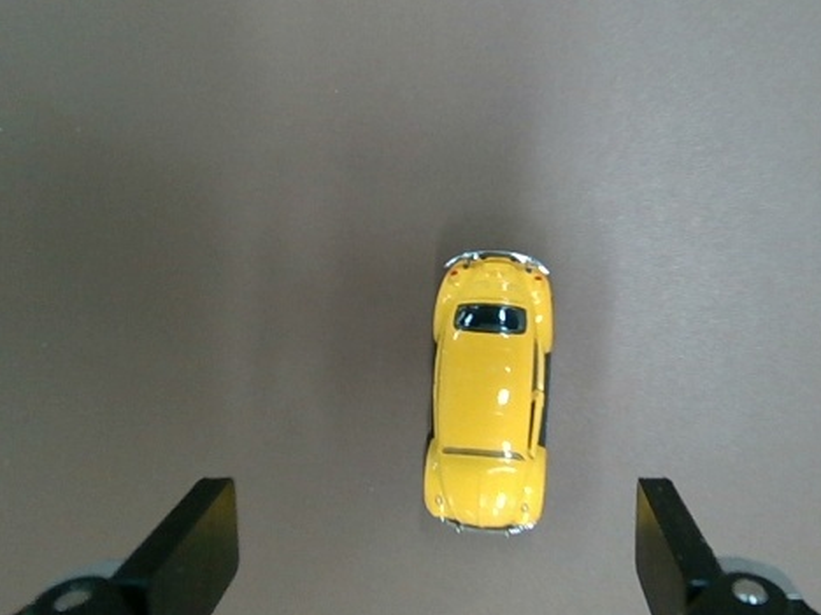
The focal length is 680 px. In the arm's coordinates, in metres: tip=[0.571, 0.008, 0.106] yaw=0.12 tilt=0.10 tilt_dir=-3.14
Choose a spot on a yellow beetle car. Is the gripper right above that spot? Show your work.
Yellow beetle car: at (493, 319)
Where the gripper would land: (474, 389)
Gap right in the picture ≈ 0.007 m
Gap up in the picture ≈ 0.024 m
Picture right, in the arm's axes = (cos(yaw), sin(yaw)) = (cos(0.12), sin(0.12)) = (0.993, 0.120)
Picture up, in the arm's axes = (-sin(yaw), cos(yaw)) = (-0.120, 0.993)
Move = gap right * picture right + gap up * picture up = 0.007 * (0.993, 0.120) + 0.024 * (-0.120, 0.993) = (0.004, 0.025) m
Goal = tip + move = (0.571, 0.008) + (0.004, 0.025) = (0.575, 0.033) m
Length of the move = sqrt(0.004^2 + 0.025^2) = 0.025 m
Lined up (within 0.02 m)? 0.025 >= 0.02, so no
